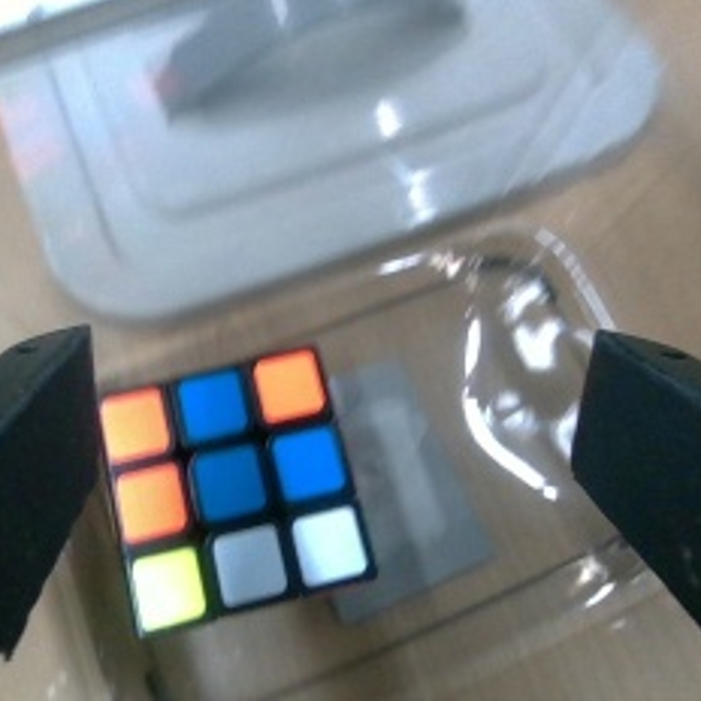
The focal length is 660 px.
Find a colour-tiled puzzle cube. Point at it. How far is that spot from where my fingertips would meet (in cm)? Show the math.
Where the fingertips would meet: at (322, 376), depth ≈ 11.2 cm
Colour-tiled puzzle cube: at (234, 484), depth ≈ 16.2 cm
Ahead = object depth − fingertip depth = 16.2 − 11.2 = 5.0 cm
Right of the fingertips ≈ -1.8 cm
Down from the fingertips ≈ 3.0 cm
Total distance = √(ahead² + right² + down²) = √(5.0² + (-1.8)² + 3.0²) = 6.1 cm
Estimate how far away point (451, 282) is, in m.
0.231
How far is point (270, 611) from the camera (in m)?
0.198
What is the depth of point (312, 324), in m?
0.226
